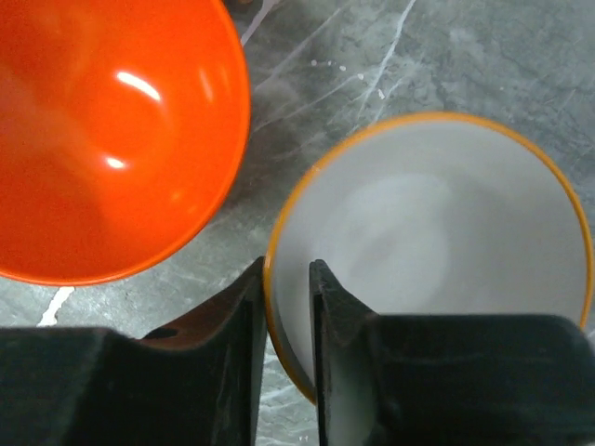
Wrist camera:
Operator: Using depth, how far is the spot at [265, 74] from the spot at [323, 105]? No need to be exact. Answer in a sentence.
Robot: The direct distance between the spot at [265, 74] and the spot at [323, 105] works out to 3 centimeters.
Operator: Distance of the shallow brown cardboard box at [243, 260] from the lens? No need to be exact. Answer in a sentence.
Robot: I don't see any shallow brown cardboard box in this image.
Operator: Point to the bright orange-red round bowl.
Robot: [102, 131]
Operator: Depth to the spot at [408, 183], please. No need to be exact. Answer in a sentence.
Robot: Looking through the camera, the spot at [408, 183] is about 14 centimeters away.
